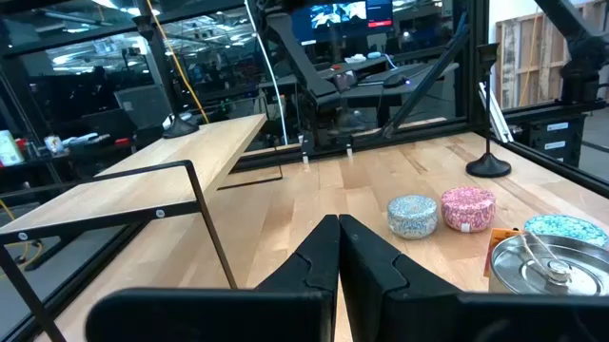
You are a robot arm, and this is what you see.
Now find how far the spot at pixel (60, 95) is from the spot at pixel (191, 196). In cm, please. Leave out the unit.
340.9
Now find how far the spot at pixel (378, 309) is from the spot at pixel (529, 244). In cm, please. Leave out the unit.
21.4
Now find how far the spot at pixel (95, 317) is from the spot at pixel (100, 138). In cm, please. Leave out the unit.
250.6
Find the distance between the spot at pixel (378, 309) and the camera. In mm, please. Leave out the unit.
62
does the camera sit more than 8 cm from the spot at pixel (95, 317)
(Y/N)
N
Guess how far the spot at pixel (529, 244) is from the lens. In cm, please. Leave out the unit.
21.8
